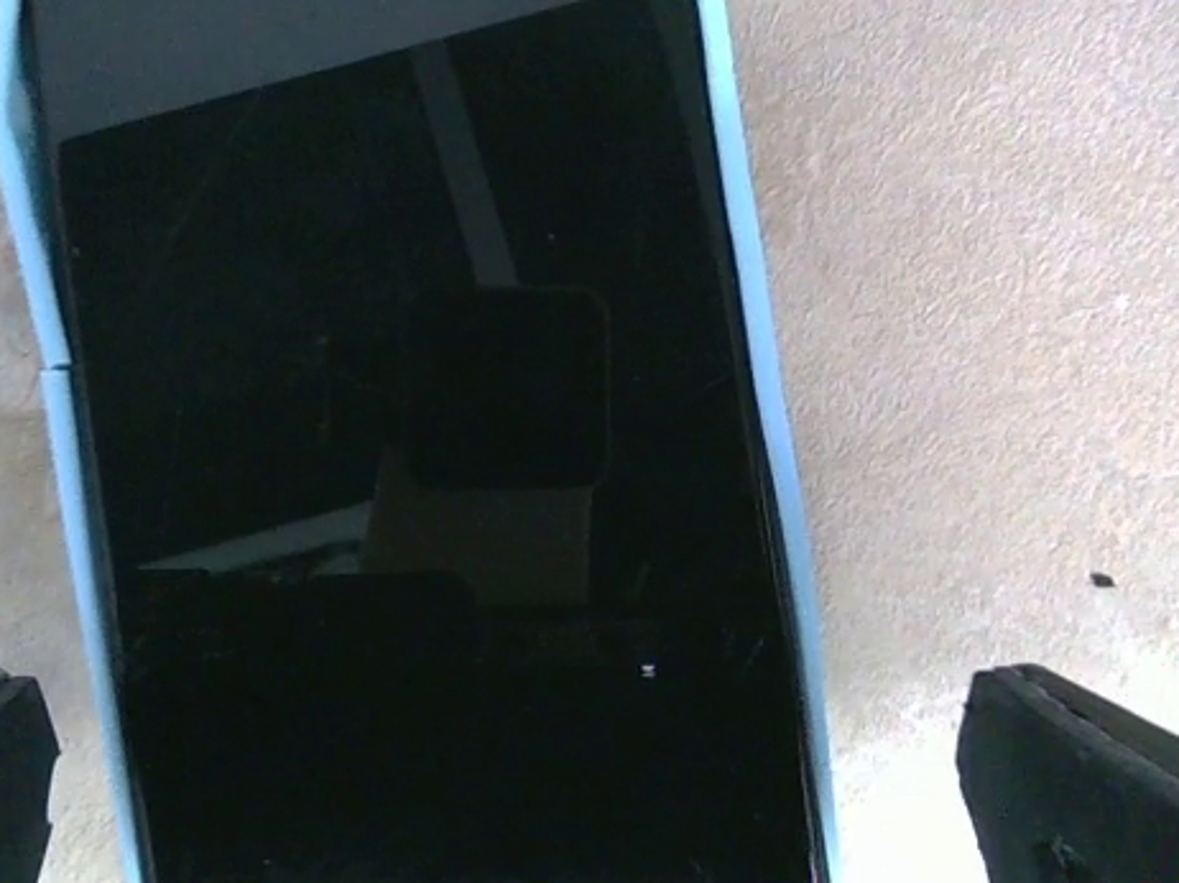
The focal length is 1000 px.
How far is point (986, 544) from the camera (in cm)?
12.0
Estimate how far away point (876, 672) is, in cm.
12.0
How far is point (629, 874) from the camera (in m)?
0.105
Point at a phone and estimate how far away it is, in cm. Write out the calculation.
Location: (440, 529)
Opposite edges: (55, 410), (757, 325)
Apparent span = √((757 - 55)² + (410 - 325)²) = 707 px
Real span ≈ 7.4 cm
Distance from the camera = focal length · real span / apparent span = 1000 · 7.4 / 707 = 10.5 cm
